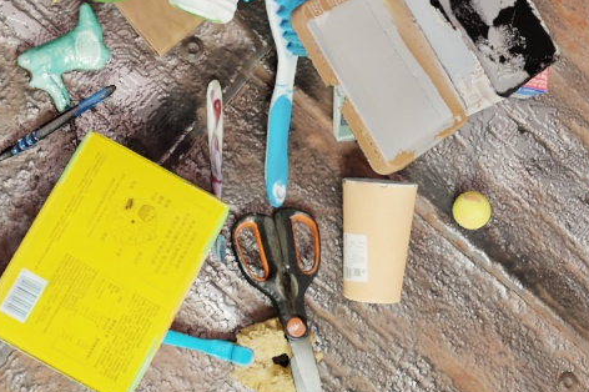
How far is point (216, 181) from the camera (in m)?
1.164
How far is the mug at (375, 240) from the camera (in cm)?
118.6
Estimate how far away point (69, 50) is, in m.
1.121
